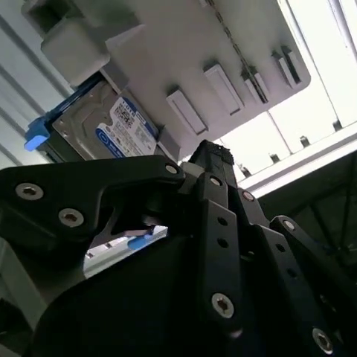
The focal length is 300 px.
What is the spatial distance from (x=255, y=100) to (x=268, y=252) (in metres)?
0.26

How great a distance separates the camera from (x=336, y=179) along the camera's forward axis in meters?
1.30

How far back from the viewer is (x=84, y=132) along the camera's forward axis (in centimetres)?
20.9

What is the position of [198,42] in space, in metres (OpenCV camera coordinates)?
(0.019, -0.134, 0.287)

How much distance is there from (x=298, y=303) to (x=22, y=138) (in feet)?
1.25

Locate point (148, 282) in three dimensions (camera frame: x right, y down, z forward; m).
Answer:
(-0.007, 0.025, 0.071)

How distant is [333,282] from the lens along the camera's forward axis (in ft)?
0.30

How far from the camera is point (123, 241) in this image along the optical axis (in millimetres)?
453

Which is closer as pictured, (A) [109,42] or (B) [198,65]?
(A) [109,42]

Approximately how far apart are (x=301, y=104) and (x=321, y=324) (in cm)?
29.8

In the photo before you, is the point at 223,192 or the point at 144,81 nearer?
the point at 223,192

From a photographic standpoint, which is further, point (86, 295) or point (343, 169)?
point (343, 169)

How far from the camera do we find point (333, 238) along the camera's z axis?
3.917 feet

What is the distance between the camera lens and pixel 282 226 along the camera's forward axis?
0.11 m

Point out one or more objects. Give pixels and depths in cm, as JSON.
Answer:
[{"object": "disk", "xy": [105, 130], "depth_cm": 23.5}]

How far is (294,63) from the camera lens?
0.27 m

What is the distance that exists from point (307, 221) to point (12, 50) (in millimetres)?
1350

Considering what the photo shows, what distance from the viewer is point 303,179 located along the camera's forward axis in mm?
1308
